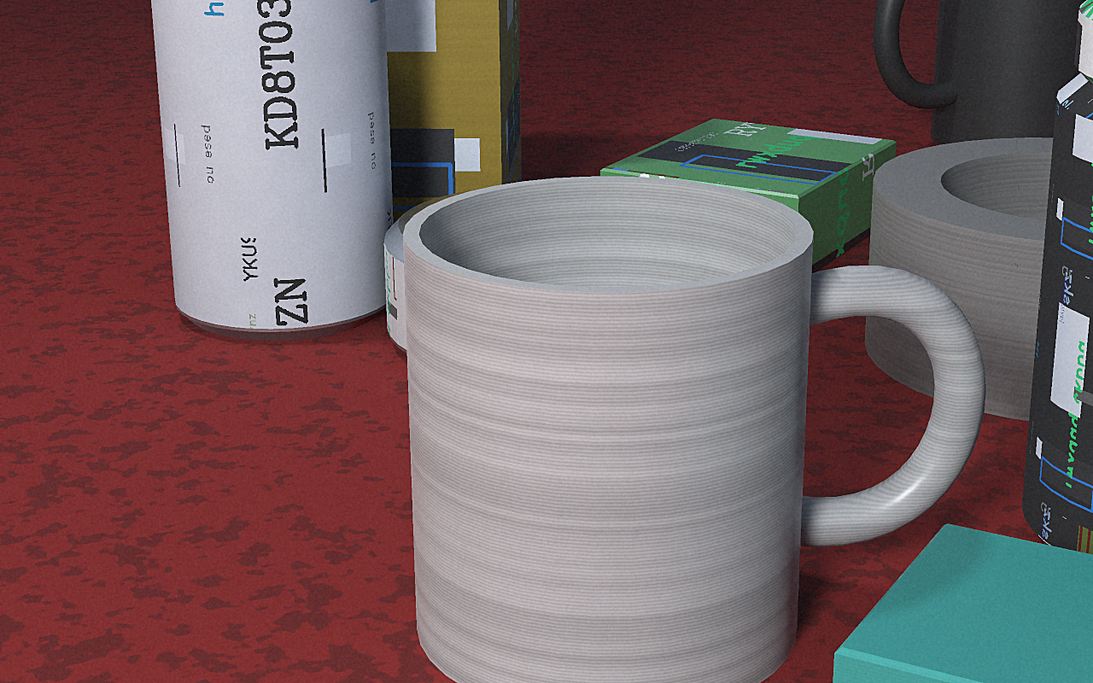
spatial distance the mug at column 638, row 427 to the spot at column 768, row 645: 6 cm.
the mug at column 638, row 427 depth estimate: 32 cm.
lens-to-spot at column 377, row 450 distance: 46 cm.
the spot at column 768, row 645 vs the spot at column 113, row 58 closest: The spot at column 768, row 645.
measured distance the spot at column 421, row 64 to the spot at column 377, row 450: 17 cm.
